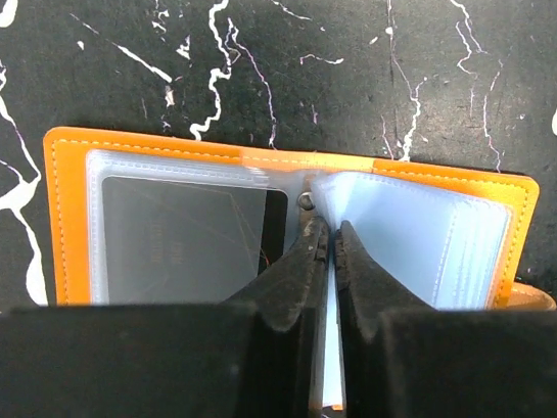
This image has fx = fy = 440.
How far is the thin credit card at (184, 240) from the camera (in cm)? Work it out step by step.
Actual size ≈ 6.0 cm
Edge pixels: (104, 240), (283, 240)
Size in pixels = 283 − 104 = 179 px
Depth = focal length × actual size / size in pixels = 440 × 6.0 / 179 = 14.7 cm
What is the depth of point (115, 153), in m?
0.138
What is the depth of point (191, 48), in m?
0.130
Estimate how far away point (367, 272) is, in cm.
9.8
